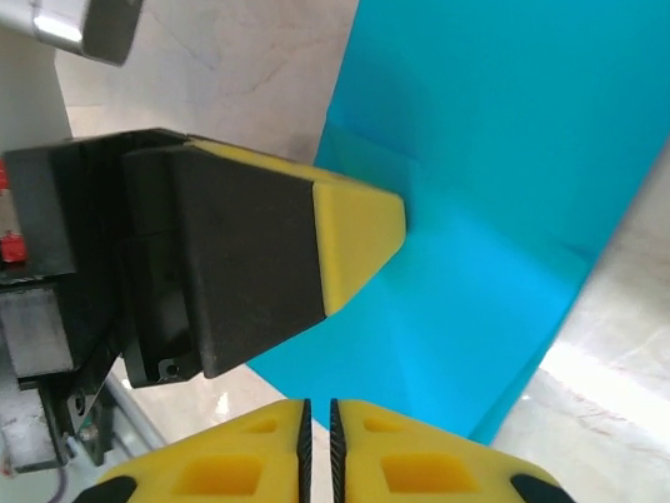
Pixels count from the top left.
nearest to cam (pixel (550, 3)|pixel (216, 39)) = Pixel (550, 3)
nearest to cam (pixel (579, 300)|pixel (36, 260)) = Pixel (36, 260)
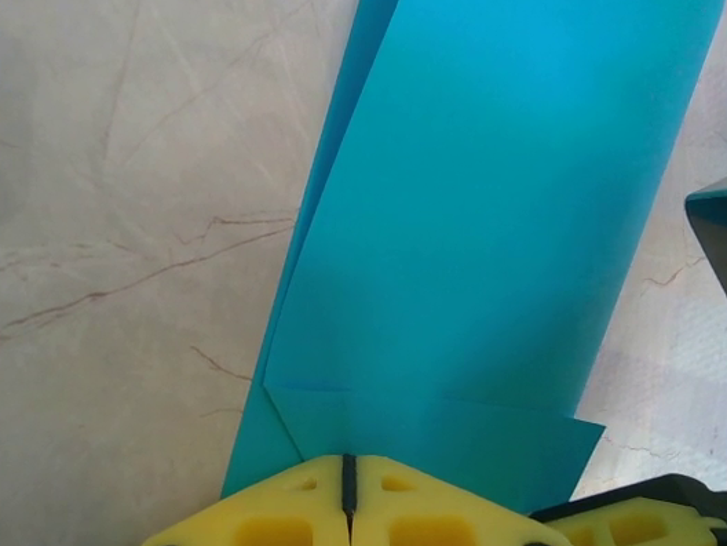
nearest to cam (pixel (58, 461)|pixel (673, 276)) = Pixel (58, 461)
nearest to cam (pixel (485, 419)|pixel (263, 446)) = Pixel (263, 446)
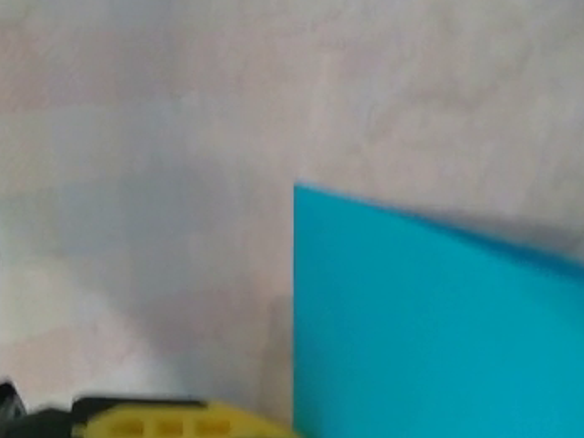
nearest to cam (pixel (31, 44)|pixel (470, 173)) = Pixel (470, 173)
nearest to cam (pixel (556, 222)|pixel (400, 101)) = Pixel (556, 222)
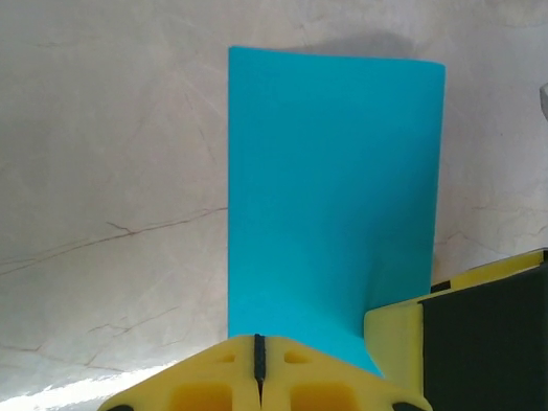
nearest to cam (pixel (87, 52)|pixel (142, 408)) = Pixel (142, 408)
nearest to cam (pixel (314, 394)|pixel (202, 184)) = Pixel (314, 394)
